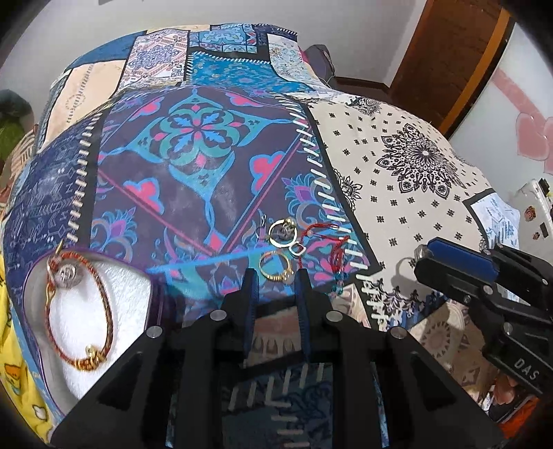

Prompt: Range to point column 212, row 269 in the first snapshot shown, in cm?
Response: about 12.1 cm

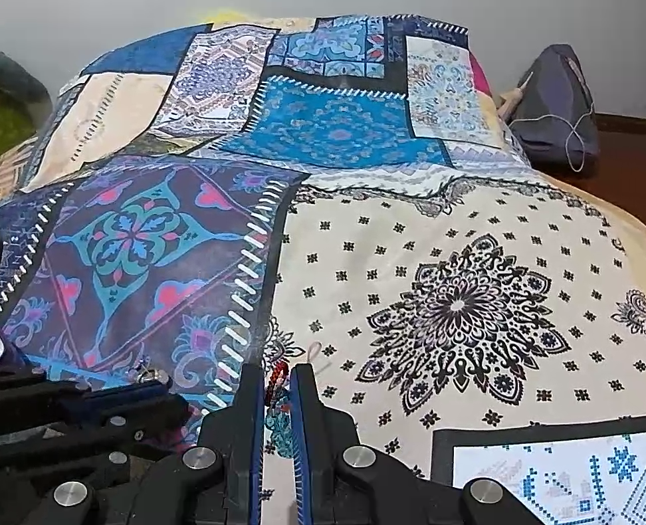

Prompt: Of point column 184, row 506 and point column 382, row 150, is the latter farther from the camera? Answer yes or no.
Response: yes

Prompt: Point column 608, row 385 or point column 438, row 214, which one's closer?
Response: point column 608, row 385

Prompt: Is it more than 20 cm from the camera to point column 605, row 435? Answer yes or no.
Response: no

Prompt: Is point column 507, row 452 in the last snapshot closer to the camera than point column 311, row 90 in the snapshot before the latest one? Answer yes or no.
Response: yes

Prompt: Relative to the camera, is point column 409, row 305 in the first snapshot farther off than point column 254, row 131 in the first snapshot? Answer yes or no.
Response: no

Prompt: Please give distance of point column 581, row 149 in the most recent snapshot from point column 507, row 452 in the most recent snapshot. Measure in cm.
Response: about 127.1 cm

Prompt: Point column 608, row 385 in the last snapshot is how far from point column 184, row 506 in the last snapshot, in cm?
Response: about 15.5 cm

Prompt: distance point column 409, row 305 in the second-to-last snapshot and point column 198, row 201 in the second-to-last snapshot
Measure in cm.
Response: about 16.4 cm

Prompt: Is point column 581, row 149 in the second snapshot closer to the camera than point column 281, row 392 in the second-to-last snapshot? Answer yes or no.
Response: no

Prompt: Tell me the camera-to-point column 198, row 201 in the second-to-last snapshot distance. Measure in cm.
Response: about 13.6 cm

